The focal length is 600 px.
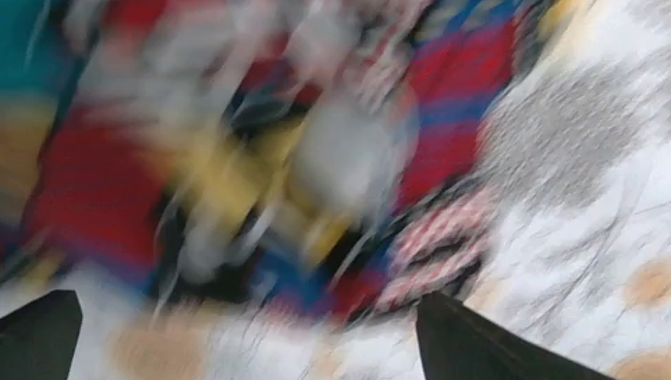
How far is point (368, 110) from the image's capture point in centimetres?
15.8

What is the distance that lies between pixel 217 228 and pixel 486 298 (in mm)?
149

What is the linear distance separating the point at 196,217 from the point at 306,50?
0.047 metres

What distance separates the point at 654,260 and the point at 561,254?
3.7 cm

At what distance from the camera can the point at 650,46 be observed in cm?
21.8

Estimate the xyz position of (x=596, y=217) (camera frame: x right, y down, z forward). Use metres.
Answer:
(0.099, 0.011, 0.244)

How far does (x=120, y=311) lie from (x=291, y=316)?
4.62 inches

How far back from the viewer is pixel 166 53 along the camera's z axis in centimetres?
11.9

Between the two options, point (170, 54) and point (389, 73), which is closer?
point (170, 54)

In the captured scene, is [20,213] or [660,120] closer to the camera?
[20,213]

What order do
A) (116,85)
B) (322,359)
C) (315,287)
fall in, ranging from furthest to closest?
(322,359) > (315,287) > (116,85)

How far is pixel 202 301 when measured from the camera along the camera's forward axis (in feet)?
0.535

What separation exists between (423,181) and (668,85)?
0.306 feet

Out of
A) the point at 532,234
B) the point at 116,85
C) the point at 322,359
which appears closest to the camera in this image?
the point at 116,85

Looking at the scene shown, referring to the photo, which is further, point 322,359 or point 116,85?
point 322,359

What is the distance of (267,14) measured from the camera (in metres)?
0.128

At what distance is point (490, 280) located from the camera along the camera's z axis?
0.255m

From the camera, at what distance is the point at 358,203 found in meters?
0.185

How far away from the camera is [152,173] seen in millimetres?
132

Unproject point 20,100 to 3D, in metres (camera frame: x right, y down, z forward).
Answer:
(-0.062, -0.018, 0.111)

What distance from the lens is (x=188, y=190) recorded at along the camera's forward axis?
0.140m

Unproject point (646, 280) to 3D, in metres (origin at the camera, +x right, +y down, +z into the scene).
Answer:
(0.125, 0.037, 0.258)

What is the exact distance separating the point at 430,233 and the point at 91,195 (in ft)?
0.377
